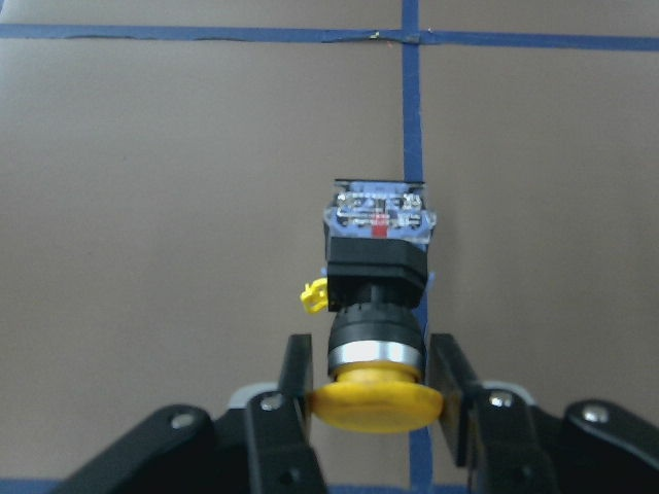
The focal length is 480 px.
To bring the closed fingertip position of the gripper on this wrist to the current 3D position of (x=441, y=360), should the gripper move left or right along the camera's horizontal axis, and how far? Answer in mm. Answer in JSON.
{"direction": "right", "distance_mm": 19}

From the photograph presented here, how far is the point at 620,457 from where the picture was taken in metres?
0.091

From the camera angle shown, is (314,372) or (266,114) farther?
(266,114)

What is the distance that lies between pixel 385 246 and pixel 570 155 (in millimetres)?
147

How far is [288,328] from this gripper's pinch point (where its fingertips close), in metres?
0.068

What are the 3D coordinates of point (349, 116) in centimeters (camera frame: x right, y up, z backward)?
(0.6, 6.8, -25.5)

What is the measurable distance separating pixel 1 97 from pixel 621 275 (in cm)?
33.1

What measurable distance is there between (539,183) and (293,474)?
208mm

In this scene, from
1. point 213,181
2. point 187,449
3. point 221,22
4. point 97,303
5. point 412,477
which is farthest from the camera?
point 221,22

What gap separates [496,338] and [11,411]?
0.705 feet

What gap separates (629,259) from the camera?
0.757 ft

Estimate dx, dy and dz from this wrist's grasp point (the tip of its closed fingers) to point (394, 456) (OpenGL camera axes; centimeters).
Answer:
(1.2, -5.0, -4.3)

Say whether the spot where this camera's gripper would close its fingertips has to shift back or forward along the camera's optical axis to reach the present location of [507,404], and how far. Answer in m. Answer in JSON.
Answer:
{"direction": "back", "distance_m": 0.051}

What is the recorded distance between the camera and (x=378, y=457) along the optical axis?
0.202 m

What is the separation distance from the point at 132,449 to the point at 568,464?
8.8cm

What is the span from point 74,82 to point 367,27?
0.539 feet

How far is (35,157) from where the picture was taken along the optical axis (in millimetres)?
246

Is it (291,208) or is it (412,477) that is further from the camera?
(291,208)

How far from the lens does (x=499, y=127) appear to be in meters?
0.254

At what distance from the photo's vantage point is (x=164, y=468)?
0.095 metres

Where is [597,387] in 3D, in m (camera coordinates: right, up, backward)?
(0.114, -0.063, -0.212)

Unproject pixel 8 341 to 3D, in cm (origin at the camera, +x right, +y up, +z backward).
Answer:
(-14.8, -4.3, -21.6)

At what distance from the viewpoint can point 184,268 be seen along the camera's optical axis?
0.227 m

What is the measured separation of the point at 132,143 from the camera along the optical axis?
249mm

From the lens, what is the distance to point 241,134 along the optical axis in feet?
0.823

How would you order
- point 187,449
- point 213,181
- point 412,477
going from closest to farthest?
point 187,449 → point 412,477 → point 213,181

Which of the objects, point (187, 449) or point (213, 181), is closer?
point (187, 449)
